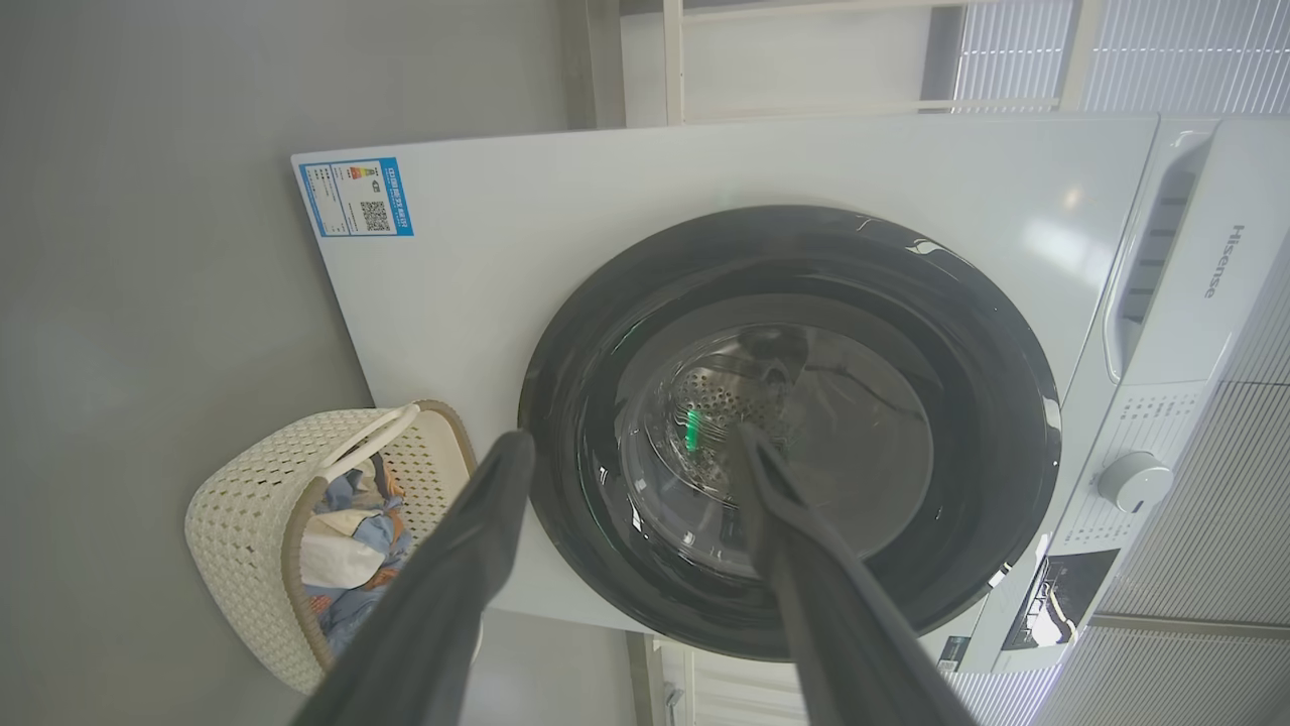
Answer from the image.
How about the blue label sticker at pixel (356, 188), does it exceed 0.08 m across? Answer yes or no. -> no
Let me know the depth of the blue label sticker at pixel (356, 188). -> About 43.9 cm from the camera.
